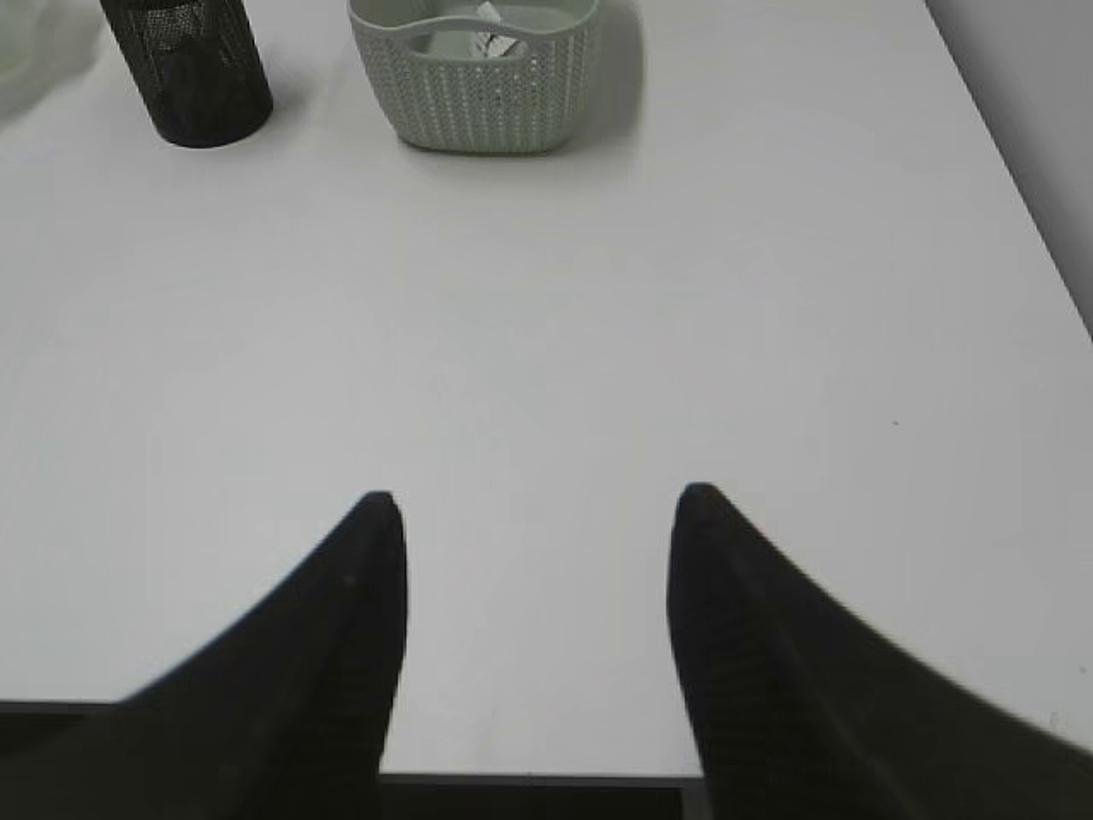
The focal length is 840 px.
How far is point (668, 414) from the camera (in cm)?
40.2
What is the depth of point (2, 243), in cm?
48.9
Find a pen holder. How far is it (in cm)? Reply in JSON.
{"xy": [190, 70], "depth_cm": 50.6}
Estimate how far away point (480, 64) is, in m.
0.47
